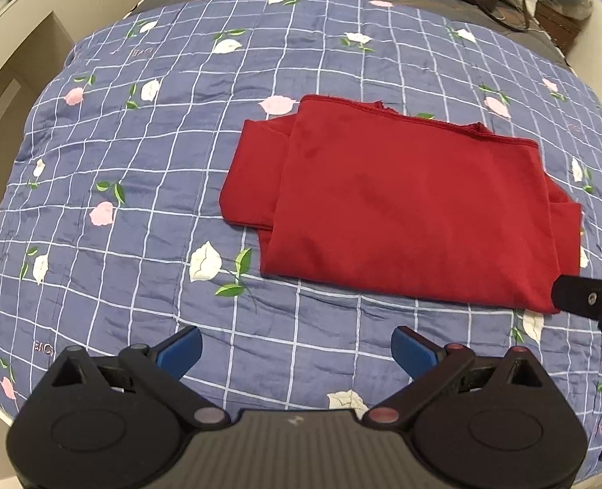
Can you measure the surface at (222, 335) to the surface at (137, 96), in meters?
Around 0.454 meters.
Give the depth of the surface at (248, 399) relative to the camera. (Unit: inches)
Roughly 11.6 inches from the viewpoint.
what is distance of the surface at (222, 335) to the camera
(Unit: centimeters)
31.8 centimeters, roughly.
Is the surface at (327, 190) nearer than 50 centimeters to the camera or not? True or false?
true
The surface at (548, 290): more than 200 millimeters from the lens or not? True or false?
true
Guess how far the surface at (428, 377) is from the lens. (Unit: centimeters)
Estimated at 7.2 centimeters.
